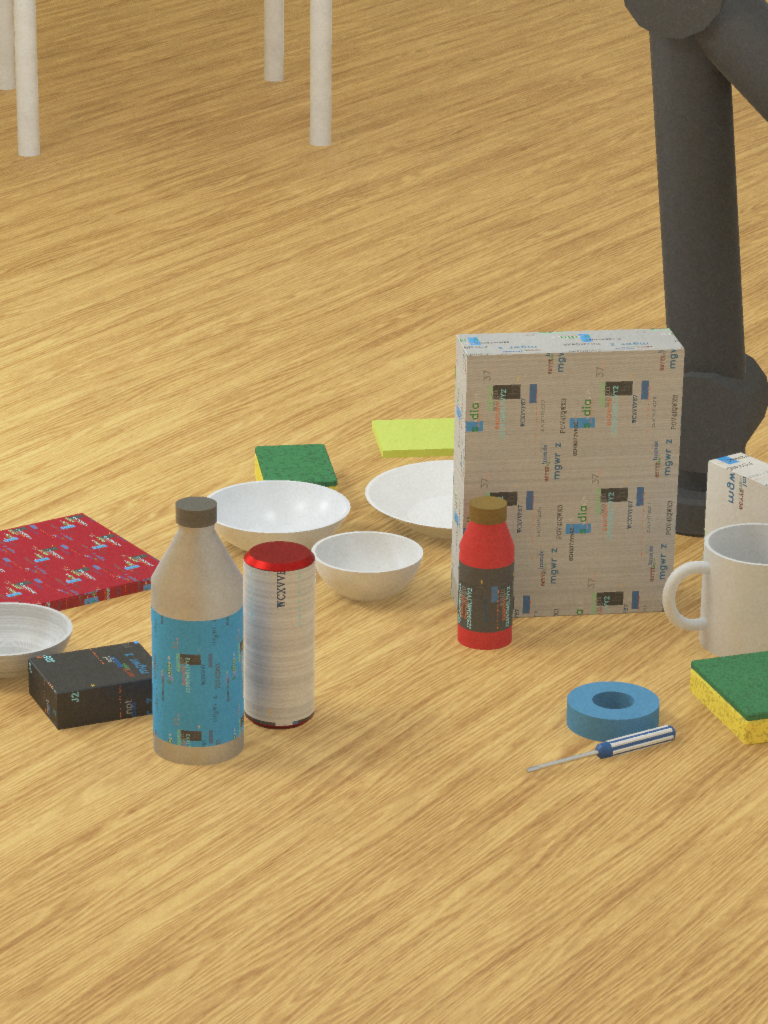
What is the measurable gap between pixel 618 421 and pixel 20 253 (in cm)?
121.5

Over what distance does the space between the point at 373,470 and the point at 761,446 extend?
1.235 ft

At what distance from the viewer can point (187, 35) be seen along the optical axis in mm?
4564

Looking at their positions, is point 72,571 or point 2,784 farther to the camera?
point 72,571

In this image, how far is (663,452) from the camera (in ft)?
7.973

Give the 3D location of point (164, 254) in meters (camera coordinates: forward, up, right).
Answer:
(3.450, 0.294, -0.251)

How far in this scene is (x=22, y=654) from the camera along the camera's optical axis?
2306mm

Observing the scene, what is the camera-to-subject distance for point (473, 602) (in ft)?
7.846

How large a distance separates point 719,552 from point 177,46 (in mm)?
2257

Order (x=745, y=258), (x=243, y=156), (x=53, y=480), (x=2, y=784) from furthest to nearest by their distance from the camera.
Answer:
(x=243, y=156) → (x=745, y=258) → (x=53, y=480) → (x=2, y=784)

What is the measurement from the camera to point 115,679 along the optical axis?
226.7cm

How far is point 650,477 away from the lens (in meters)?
2.436

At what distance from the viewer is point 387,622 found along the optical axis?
245.4cm

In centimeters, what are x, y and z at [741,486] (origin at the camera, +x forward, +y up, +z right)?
(251.5, 2.1, 29.8)

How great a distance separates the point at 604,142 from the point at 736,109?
0.278m

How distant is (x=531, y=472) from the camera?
2421 mm

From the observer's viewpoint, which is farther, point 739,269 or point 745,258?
point 745,258
